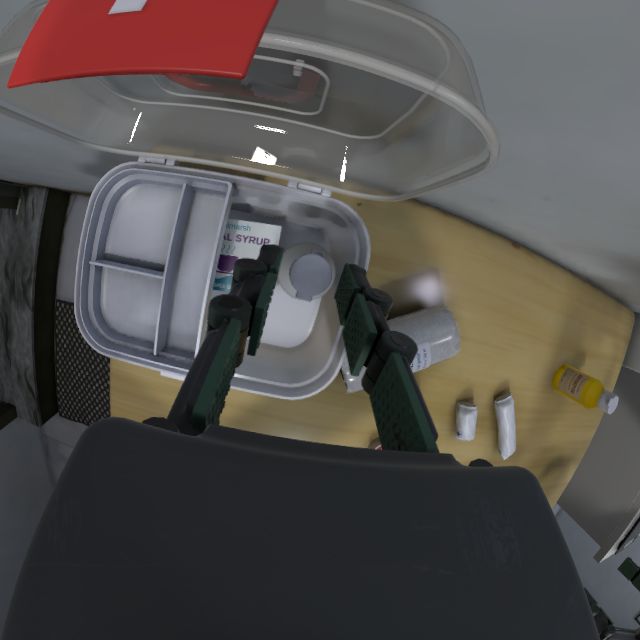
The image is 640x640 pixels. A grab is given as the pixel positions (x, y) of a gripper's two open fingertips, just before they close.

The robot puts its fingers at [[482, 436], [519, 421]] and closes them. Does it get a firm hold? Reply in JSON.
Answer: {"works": true}

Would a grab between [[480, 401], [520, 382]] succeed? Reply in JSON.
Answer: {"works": false, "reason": "slips"}

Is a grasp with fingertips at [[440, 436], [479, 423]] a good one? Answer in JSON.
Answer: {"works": true}

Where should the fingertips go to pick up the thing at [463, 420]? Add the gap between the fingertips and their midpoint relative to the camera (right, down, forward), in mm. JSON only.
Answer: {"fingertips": [[439, 428], [480, 414]], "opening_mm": 60, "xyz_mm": [174, 125, 346]}

